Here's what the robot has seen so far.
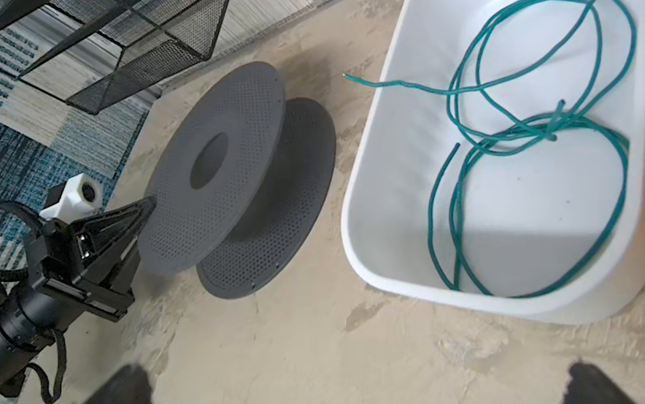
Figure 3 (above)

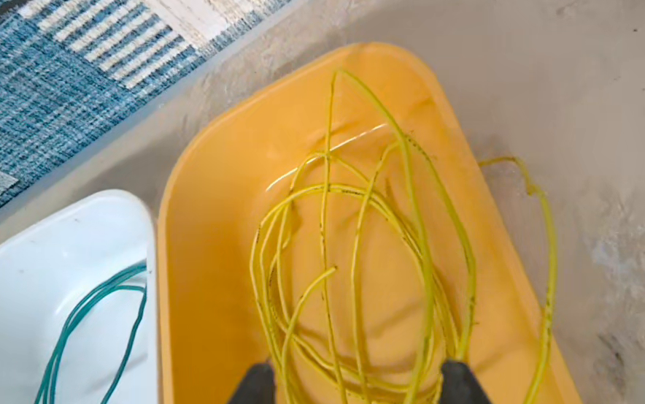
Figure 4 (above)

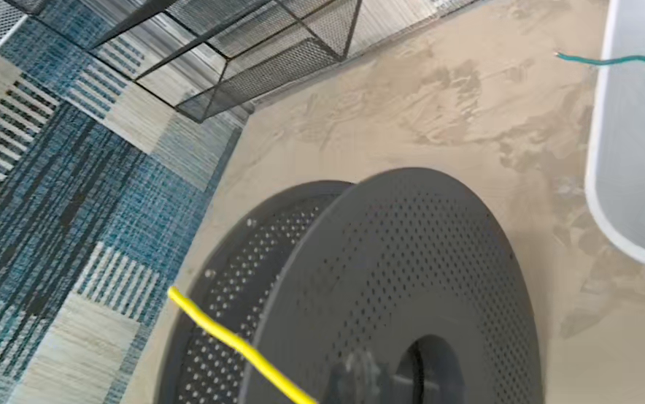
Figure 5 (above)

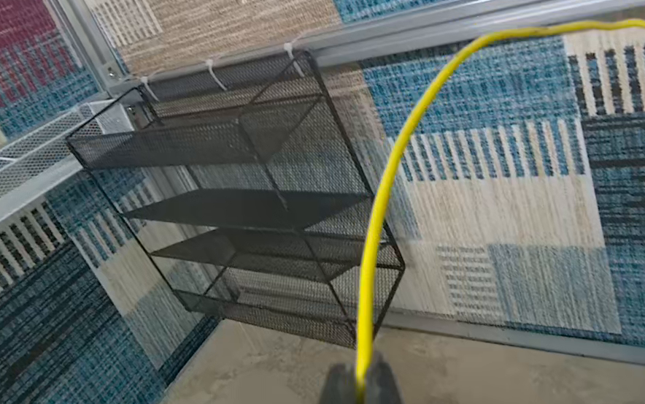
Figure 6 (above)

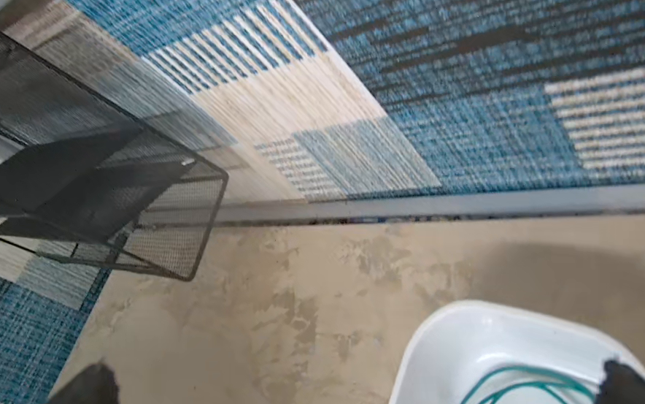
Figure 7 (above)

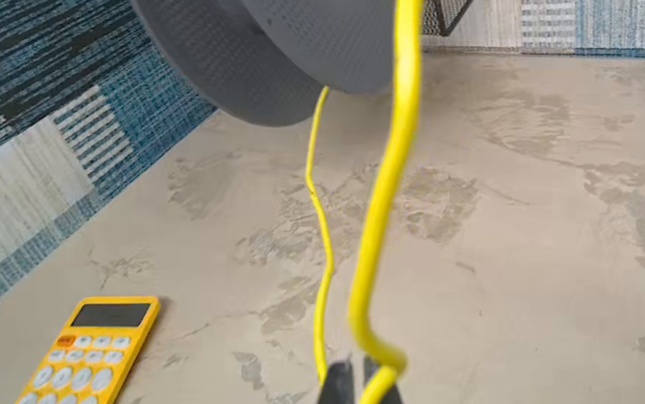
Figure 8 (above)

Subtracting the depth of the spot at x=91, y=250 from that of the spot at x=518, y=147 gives -0.100 m.
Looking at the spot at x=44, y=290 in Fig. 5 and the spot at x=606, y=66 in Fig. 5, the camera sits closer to the spot at x=606, y=66 in Fig. 5.
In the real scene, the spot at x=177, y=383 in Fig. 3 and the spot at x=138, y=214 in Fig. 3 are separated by 0.146 m, point to point.
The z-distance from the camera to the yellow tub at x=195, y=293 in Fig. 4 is 0.273 m.
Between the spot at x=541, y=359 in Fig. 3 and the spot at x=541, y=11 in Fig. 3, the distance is 0.215 m.
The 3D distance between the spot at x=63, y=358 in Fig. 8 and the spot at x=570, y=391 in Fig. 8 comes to 0.382 m.
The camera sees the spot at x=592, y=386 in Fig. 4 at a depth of 0.219 m.
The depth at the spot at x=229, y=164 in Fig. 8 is 0.608 m.
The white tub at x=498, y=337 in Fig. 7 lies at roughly 0.369 m from the camera.
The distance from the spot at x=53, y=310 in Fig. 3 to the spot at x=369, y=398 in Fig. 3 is 0.305 m.
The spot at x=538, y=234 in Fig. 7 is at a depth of 0.410 m.
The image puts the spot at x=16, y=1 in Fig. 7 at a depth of 0.470 m.
